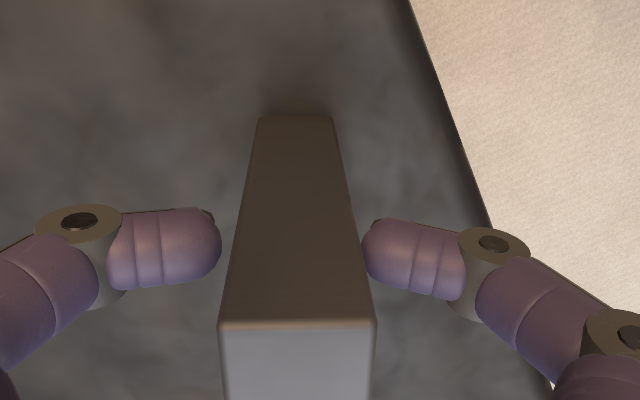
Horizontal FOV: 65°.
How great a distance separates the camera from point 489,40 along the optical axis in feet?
3.081

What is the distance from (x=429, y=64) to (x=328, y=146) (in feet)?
0.201

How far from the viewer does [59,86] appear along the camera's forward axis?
187 mm

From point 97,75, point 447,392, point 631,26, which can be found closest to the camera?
point 97,75

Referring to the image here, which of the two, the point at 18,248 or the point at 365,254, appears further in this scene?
the point at 365,254

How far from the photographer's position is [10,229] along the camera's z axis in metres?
0.214

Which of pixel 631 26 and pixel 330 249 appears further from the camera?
pixel 631 26

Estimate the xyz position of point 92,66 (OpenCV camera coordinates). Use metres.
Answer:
(-0.084, -0.049, 0.184)

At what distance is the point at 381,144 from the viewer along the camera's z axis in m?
0.203

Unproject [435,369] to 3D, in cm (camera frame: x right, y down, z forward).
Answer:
(6.1, 9.0, 26.5)

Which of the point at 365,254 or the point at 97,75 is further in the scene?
the point at 97,75

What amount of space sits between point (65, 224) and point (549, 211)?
1.166 meters

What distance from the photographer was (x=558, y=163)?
1.066m

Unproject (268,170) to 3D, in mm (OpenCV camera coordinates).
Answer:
(-15, -9, 149)

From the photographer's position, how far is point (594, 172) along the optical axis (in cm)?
108.0

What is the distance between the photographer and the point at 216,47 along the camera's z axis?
0.599 ft

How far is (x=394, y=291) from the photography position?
239 mm

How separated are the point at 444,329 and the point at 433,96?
120 millimetres

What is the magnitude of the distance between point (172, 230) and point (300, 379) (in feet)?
0.137

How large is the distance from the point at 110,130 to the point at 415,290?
140mm

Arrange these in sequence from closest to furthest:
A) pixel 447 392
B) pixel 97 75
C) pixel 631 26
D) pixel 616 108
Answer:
pixel 97 75 < pixel 447 392 < pixel 631 26 < pixel 616 108

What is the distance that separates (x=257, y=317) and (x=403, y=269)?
3.8 centimetres

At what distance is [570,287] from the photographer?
9.9 centimetres
